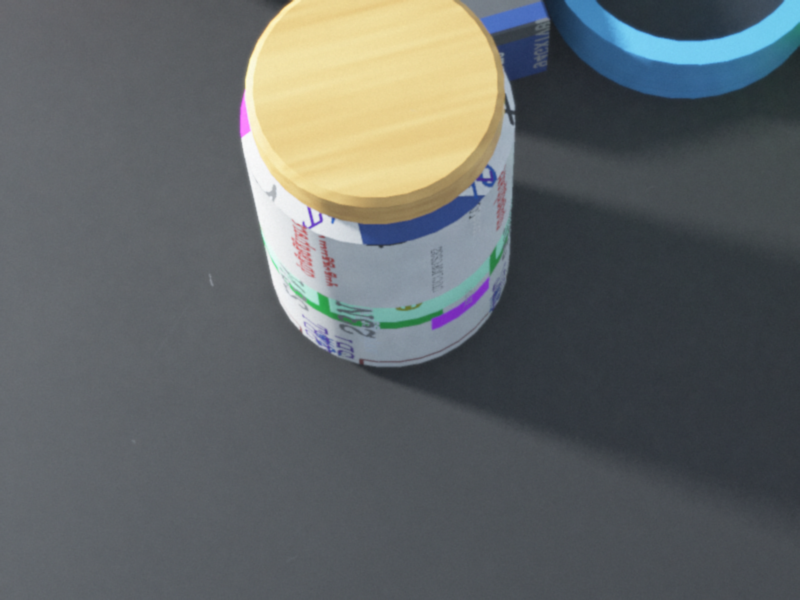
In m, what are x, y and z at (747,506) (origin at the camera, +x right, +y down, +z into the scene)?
(0.104, 0.062, 0.671)

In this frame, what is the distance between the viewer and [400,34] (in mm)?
592

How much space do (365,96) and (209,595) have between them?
16.9cm

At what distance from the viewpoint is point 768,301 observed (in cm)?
69.4

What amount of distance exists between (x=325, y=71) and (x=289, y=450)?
14.1cm

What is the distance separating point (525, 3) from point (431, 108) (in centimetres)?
12.1

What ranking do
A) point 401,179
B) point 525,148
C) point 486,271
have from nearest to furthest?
point 401,179
point 486,271
point 525,148

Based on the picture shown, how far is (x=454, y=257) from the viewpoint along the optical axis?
617 millimetres

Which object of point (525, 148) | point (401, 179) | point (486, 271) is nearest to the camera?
point (401, 179)

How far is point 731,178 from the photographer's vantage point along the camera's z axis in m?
0.709

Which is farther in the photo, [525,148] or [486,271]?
[525,148]

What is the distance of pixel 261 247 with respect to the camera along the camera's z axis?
70.5cm

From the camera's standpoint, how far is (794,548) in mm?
666

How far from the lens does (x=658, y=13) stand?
2.398 feet

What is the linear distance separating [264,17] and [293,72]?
0.150 m

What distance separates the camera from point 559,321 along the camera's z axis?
69.4cm

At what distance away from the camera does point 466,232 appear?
607 mm

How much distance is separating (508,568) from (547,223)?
11.2 centimetres

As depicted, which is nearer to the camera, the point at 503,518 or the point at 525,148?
the point at 503,518

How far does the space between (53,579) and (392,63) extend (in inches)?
7.66

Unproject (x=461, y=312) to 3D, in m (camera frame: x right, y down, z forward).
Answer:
(0.018, 0.004, 0.660)

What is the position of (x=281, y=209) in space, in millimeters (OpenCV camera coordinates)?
(-31, -24, 596)

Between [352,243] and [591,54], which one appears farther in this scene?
[591,54]
